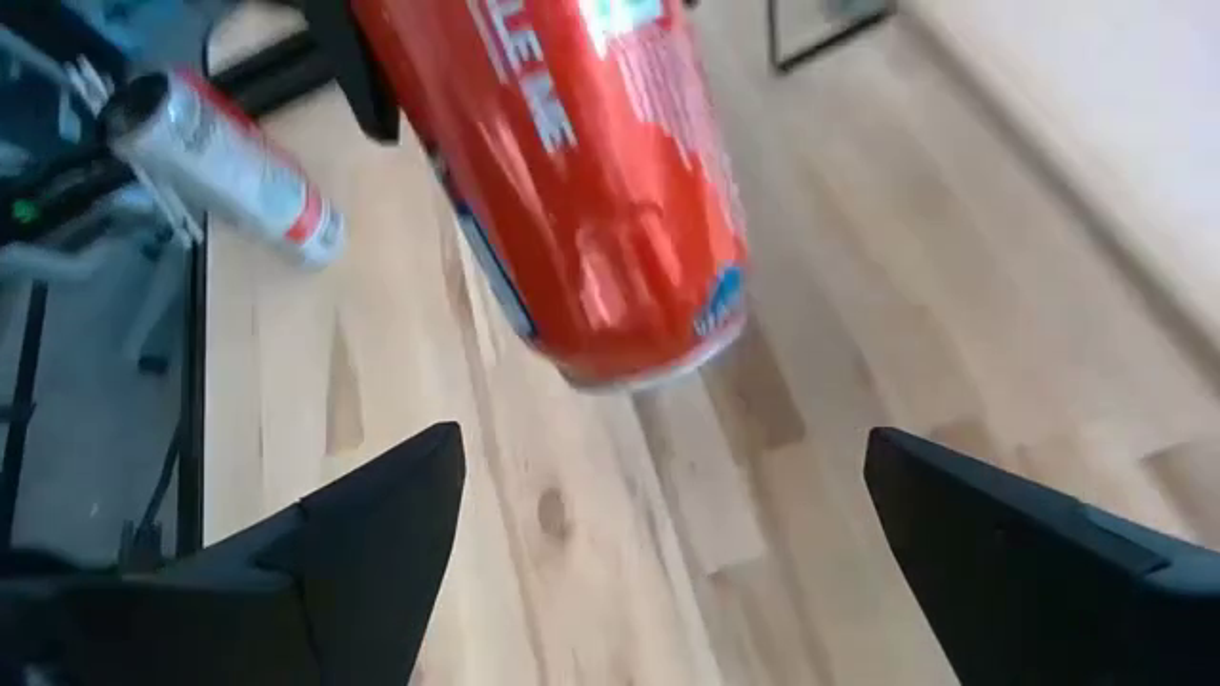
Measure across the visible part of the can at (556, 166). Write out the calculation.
Physical size ≈ 5.8 cm
Edges: (460, 215), (704, 93)
Apparent size = √((704 − 460)² + (215 − 93)²) = 273 px
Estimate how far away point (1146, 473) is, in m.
0.289
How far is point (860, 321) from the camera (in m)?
0.353
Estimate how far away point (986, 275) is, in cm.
34.3
